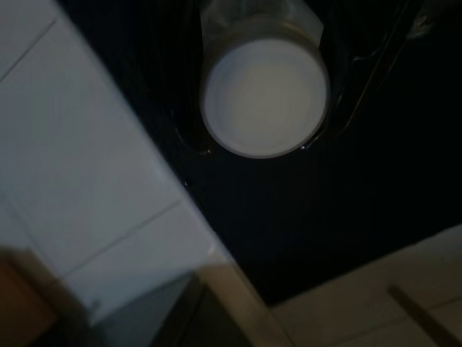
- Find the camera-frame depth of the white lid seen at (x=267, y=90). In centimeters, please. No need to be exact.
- About 7 centimeters.
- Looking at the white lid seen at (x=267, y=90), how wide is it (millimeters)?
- About 32 millimeters.
